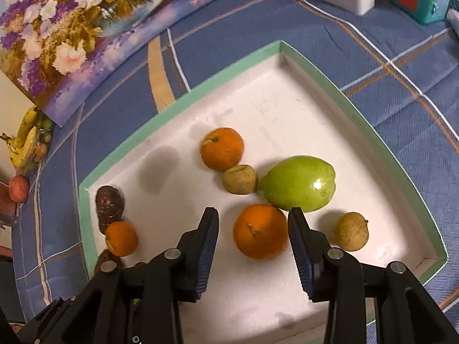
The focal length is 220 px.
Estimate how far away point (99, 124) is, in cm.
28.4
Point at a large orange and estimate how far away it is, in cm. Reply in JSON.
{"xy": [261, 226], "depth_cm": 13.0}
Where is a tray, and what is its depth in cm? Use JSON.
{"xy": [253, 317], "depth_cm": 13.6}
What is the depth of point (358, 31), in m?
0.196
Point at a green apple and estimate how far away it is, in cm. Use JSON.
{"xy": [302, 182], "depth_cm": 13.0}
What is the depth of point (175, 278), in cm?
6.8
